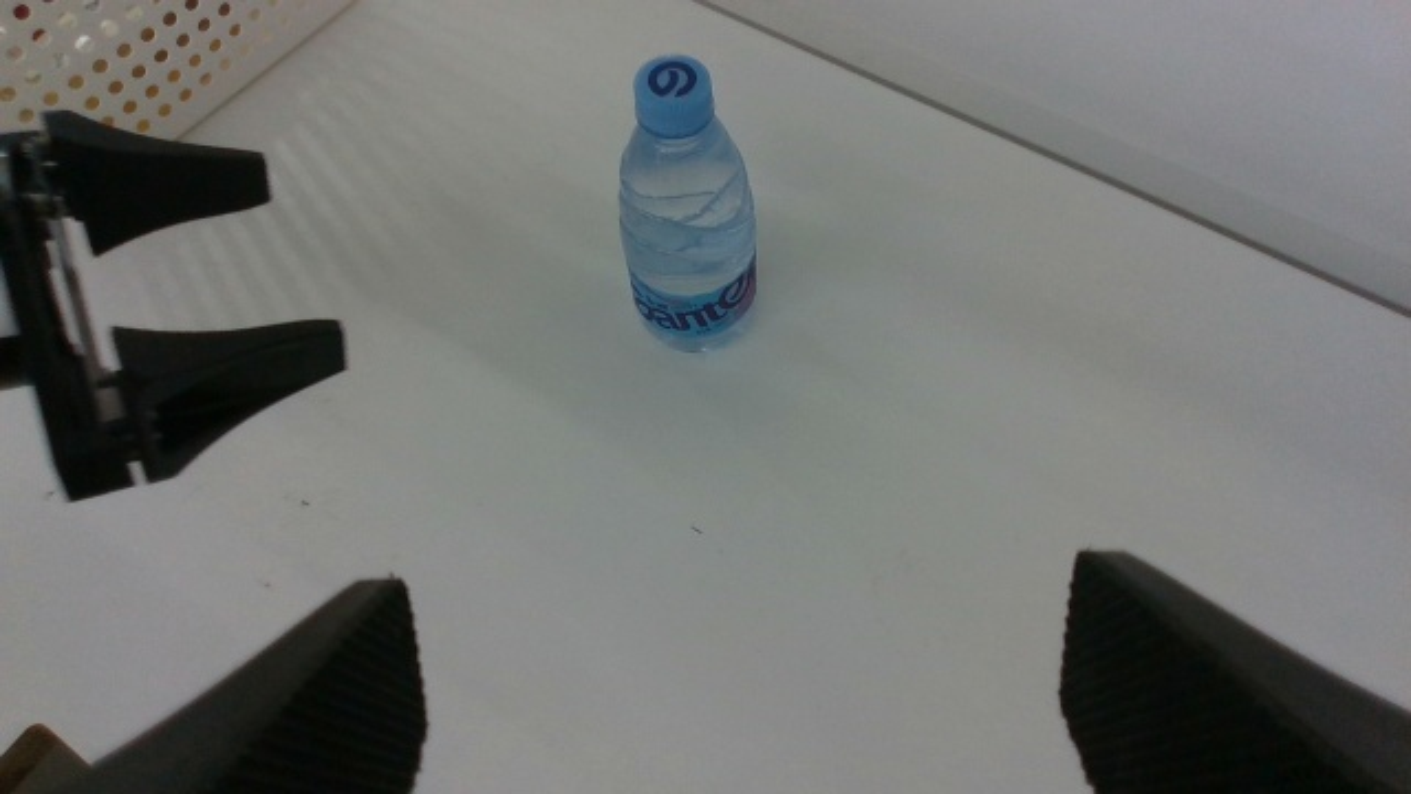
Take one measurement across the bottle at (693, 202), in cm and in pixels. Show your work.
True size ≈ 6.3 cm
Opposite edges: (620, 202), (752, 202)
Size in the image = 752 − 620 = 132 px
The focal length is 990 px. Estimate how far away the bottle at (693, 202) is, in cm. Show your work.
Distance from the camera = focal length × true size ÷ size in the image = 990 × 6.3 ÷ 132 = 47.2 cm
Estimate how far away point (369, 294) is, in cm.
54.4
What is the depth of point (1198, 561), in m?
0.466
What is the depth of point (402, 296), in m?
0.542
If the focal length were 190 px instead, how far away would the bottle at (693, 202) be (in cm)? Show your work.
Distance from the camera = focal length × true size ÷ size in the image = 190 × 6.3 ÷ 132 = 9.1 cm
